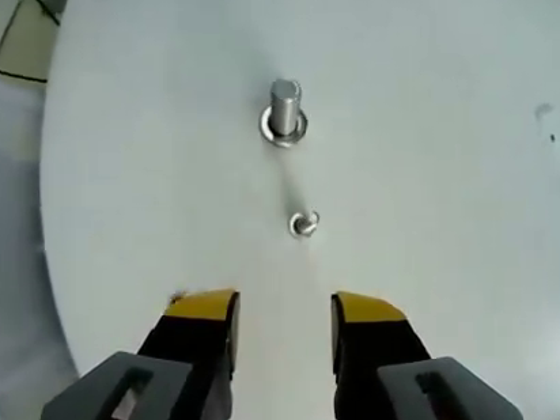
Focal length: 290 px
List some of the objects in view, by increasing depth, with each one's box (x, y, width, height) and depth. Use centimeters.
- silver metal bolt: [260, 79, 47, 69]; 20.0 cm
- silver metal bolt: [288, 211, 31, 27]; 21.2 cm
- metal ring: [260, 105, 49, 43]; 21.6 cm

